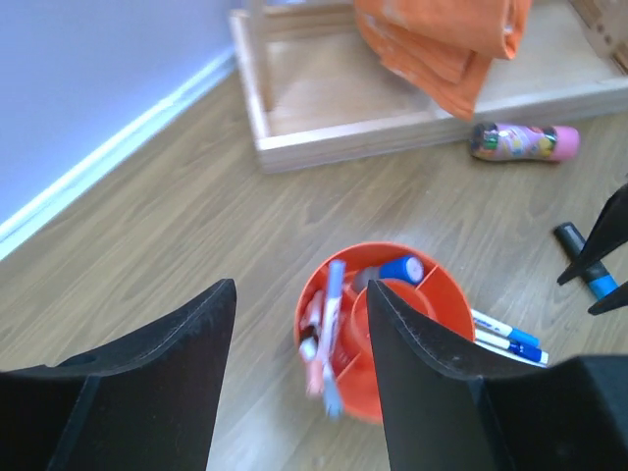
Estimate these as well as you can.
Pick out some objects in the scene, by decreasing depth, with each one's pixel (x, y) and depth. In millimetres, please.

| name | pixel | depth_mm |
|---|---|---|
| wooden tray | [316, 93] | 530 |
| pink bottle | [489, 141] | 466 |
| light blue pen | [497, 327] | 405 |
| blue marker | [528, 352] | 394 |
| orange cloth | [446, 49] | 384 |
| orange round divided container | [438, 296] | 355 |
| blue marker | [408, 269] | 338 |
| pink pen | [309, 336] | 300 |

